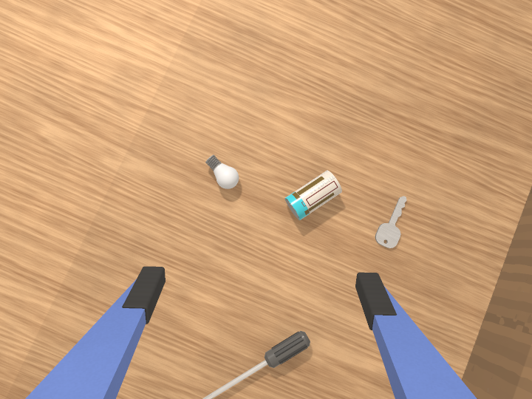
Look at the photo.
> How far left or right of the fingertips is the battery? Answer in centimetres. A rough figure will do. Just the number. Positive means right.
5
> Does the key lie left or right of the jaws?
right
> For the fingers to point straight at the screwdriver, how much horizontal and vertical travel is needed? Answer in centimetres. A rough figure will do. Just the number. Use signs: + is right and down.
[1, 19]
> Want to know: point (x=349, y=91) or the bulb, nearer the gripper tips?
bulb
